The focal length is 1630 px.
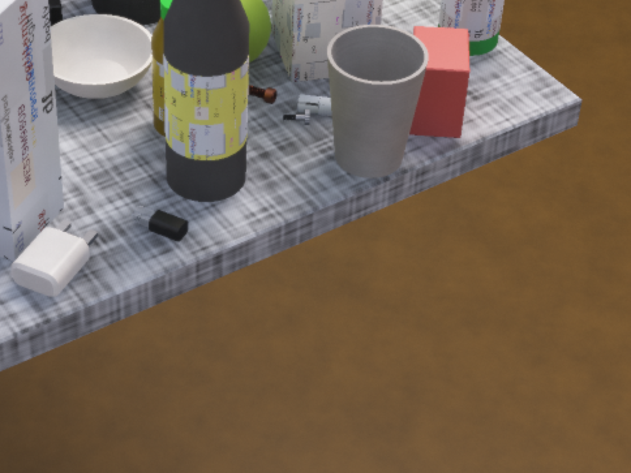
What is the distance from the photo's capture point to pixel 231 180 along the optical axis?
3.928 feet

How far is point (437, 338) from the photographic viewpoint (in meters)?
2.39

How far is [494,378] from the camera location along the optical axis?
7.658ft

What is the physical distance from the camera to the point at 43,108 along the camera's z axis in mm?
1110

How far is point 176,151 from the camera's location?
117.9 centimetres

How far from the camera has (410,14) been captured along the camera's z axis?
1395 millimetres

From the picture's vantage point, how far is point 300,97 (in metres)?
1.28

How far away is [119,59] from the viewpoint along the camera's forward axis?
131.8 cm

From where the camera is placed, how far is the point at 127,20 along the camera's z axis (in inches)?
51.74
